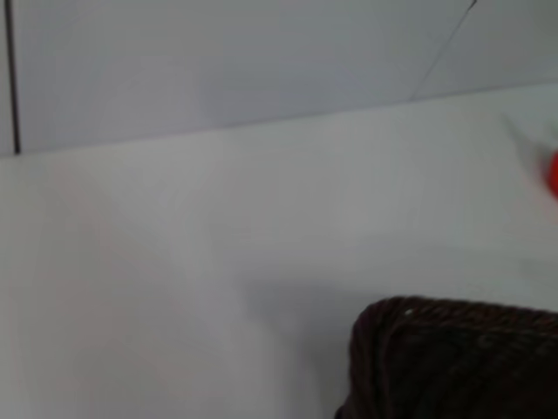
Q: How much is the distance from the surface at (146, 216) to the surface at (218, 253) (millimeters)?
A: ~61mm
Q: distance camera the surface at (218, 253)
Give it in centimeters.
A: Looks like 39.7cm.
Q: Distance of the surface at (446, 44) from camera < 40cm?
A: no
